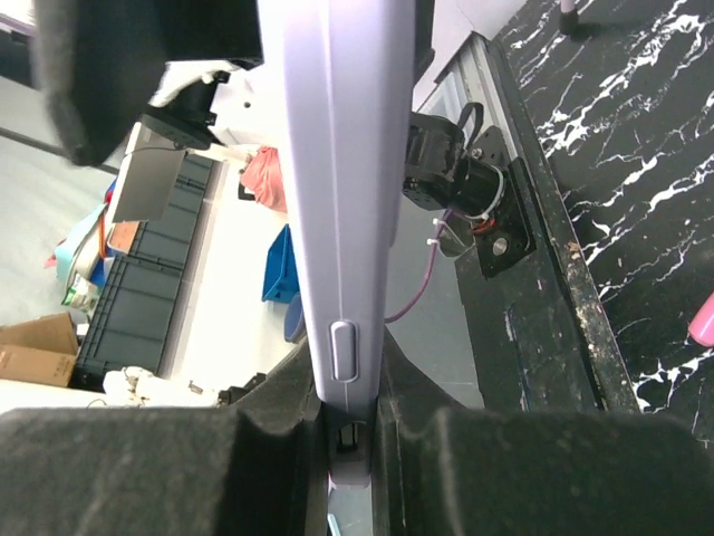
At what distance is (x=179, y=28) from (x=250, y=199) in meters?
1.692

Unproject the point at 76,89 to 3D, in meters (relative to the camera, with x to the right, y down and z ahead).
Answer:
(-0.045, -0.029, 0.069)

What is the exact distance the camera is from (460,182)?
46.7 cm

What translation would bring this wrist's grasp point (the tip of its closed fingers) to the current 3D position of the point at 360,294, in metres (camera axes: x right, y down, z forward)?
(0.002, -0.016, -0.077)

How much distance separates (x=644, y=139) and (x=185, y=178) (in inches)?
106.86

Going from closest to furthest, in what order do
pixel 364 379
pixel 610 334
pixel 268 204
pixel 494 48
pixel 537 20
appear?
pixel 364 379, pixel 610 334, pixel 537 20, pixel 494 48, pixel 268 204

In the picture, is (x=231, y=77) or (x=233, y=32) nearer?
(x=233, y=32)

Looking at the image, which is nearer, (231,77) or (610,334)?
(610,334)

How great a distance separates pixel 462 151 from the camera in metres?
0.467

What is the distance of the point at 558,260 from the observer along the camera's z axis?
41.0cm

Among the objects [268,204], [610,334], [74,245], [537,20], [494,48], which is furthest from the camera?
[74,245]

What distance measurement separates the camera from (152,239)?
2376 millimetres

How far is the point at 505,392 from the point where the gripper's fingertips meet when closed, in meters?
0.320

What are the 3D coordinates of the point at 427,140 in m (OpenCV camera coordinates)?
(0.070, -0.131, 0.433)

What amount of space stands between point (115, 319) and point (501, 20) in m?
2.082

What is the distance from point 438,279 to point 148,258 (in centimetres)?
212.3

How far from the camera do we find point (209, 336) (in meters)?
2.312

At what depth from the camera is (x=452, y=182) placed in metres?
0.458

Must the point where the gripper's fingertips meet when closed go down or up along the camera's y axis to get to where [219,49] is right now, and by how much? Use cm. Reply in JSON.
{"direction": "up", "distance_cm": 9.0}

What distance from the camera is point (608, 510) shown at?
0.030m

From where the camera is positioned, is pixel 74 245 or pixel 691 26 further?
pixel 74 245

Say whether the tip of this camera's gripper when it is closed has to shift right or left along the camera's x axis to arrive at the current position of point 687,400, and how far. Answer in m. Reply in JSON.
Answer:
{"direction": "right", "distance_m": 0.218}

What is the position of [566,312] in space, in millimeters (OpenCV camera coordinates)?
(185, 35, 387)

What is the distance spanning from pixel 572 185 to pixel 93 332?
7.115 ft

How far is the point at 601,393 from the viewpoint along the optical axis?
13.30 inches

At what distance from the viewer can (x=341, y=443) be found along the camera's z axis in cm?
10.1

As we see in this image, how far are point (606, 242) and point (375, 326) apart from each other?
0.359 meters
